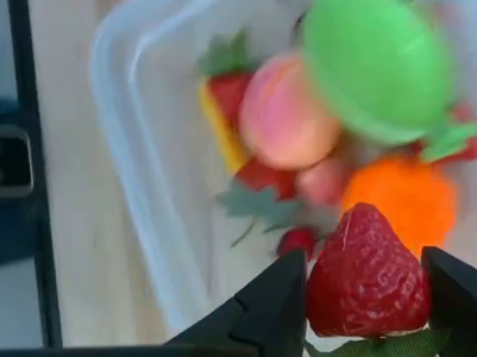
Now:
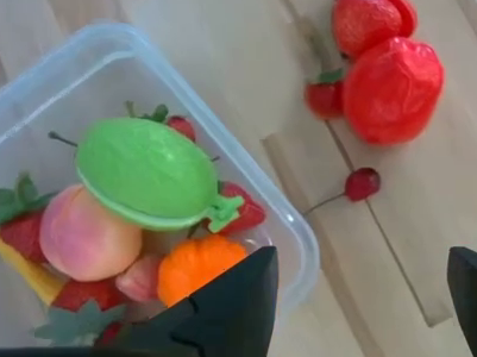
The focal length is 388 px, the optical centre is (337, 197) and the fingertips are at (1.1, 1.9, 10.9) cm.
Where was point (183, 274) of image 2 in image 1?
[377, 192]
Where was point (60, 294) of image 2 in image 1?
[243, 168]
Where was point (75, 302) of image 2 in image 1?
[256, 182]
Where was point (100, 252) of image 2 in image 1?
[296, 138]
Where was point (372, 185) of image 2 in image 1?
out of view
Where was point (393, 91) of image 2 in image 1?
out of view
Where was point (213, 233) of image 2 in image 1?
[423, 162]
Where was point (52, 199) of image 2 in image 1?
[265, 64]
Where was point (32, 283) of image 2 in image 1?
[222, 147]
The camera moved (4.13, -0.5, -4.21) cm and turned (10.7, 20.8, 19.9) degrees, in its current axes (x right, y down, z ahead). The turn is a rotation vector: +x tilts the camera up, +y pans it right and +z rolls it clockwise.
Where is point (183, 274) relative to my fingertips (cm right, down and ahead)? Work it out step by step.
Match in image 1: (377, 192)
Lens distortion: small
Corrected for the turn = (377, 192) rotated by (-10.7, -20.8, -19.9) degrees = (245, 277)
Shift in x = 245 − 183 = 62 px
Pixels from centre = 245 − 337 = -92 px
Depth = (focal length × move right − pixels from centre × move ahead) / shift = (388 × 4.13 − (-92) × (-4.21)) / 62 = (1602.44 − 387.32) / 62 = 1215.12 / 62 = 19.6 cm
Right of the camera = (x − centre x) × depth / focal length = (183 − 337) × 19.6 / 388 = -7.8 cm
Down from the camera = (y − centre y) × depth / focal length = (274 − 197) × 19.6 / 388 = 3.9 cm
Offset = (right, down, depth) − fingertips = (-7.8, 3.9, 19.6) − (1.1, 1.9, 10.9) = (-8.9, 2.0, 8.7) cm
Would the fingertips close on that exact spot? no
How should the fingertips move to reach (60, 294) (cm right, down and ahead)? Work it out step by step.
Match in image 1: (243, 168)
Lens distortion: small, but there's too little parallax to triangulate reliably
Depth by eye ≈ 20.9 cm
Right of the camera ≈ -15.1 cm
Down from the camera ≈ 5.3 cm
Offset = (right, down, depth) − fingertips = (-15.1, 5.3, 20.9) − (1.1, 1.9, 10.9) = (-16.2, 3.4, 10.0) cm
Would the fingertips close on that exact spot? no
